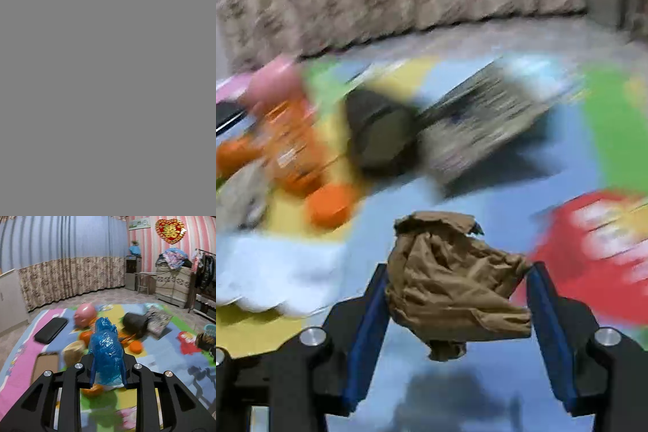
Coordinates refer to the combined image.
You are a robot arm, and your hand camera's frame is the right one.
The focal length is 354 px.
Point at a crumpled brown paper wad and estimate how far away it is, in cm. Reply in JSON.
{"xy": [452, 284], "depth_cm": 9.9}
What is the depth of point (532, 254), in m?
0.22
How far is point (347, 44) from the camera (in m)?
2.28
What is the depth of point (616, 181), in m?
0.27
